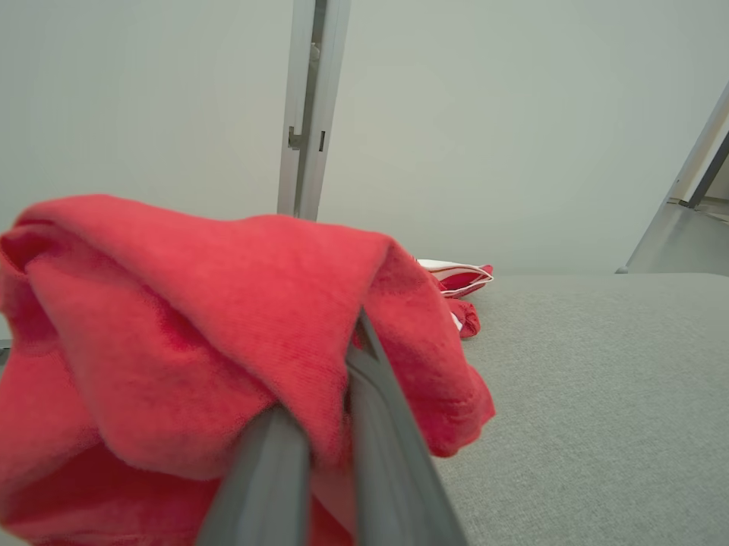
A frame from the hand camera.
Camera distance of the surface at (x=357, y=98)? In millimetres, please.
Approximately 652 mm.

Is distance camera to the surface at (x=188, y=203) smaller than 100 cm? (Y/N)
Y.

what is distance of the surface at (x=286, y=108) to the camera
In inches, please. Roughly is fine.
Approximately 25 in.

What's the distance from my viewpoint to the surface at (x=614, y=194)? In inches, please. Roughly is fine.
Approximately 37 in.

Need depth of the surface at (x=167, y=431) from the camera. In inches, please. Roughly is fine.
Approximately 3 in.

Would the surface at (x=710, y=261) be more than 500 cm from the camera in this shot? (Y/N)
N.

